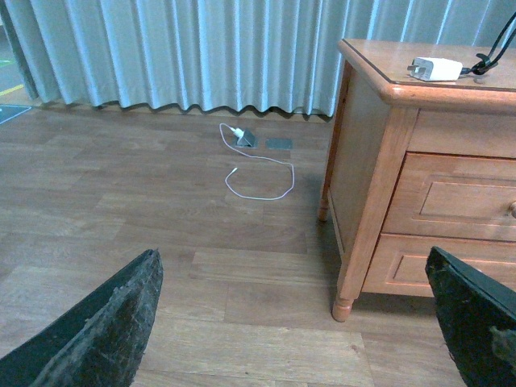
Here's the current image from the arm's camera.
how far is the white charger at (425, 68) off the gripper centerline, left or right, in centimetres? A rough figure will do.
Answer: Right: 20 cm
How far ahead of the fingertips is the white charger at (425, 68), measured along the gripper's pointing direction, in centimetres? A rough figure will do.
Answer: ~34 cm
How much do I need to move up or down, in my own frame, to center the gripper on the white charger at (425, 68), in centimetres? A rough figure will do.
Answer: Up: 1 cm
